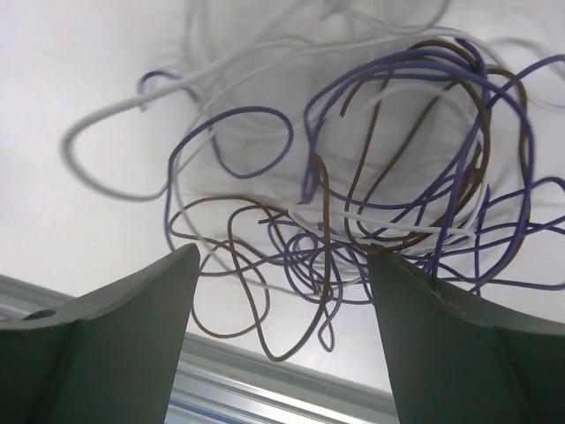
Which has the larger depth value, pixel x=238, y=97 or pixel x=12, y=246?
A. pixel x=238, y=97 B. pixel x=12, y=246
B
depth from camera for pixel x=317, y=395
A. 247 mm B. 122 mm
A
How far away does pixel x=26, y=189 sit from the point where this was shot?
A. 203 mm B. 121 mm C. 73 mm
A
